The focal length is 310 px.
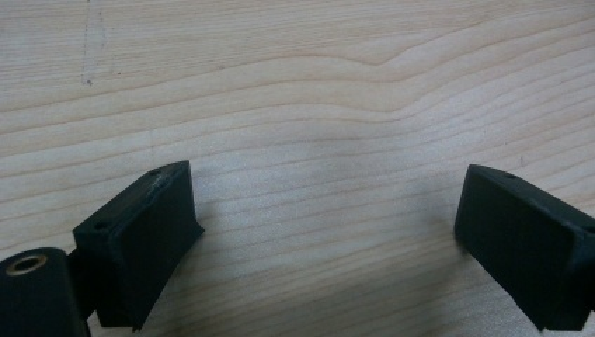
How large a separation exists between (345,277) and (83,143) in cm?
10.6

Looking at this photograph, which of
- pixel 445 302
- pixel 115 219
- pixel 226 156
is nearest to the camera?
pixel 115 219

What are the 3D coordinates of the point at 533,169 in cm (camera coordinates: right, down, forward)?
(8.5, 0.0, 10.9)

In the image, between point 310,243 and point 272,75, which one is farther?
point 272,75

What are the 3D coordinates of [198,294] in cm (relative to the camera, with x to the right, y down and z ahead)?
(-3.0, 3.8, 9.1)

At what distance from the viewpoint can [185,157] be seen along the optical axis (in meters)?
0.111

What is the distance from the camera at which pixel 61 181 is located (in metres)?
0.107

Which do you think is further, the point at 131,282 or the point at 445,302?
the point at 445,302

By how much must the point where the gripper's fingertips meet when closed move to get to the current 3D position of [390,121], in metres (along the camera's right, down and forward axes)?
(0.027, -0.026, 0.005)

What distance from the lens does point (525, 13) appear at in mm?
145

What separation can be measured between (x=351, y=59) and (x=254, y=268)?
0.310 feet

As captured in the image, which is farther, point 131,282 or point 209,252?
point 209,252

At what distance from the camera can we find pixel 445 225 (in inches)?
3.94

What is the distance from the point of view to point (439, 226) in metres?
0.100

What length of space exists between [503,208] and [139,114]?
12.4 cm

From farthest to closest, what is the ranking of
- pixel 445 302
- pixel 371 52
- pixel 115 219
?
pixel 371 52
pixel 445 302
pixel 115 219

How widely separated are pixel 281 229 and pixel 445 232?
0.054 m

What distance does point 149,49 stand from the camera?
135 millimetres

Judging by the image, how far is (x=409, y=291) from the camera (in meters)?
0.091

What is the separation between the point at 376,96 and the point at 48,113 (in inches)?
5.17

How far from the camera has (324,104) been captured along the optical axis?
12.2 centimetres

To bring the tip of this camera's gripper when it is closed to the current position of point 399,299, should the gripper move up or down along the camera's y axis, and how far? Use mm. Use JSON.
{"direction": "down", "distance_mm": 32}

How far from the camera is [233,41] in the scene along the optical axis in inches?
5.40

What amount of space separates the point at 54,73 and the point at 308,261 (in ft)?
0.433

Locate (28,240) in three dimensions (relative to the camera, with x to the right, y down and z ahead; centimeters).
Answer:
(-8.7, 2.3, 9.8)

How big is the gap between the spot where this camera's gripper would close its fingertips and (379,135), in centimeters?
2.9

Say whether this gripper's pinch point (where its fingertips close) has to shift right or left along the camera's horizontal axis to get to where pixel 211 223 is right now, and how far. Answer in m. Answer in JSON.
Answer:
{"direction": "left", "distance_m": 0.038}
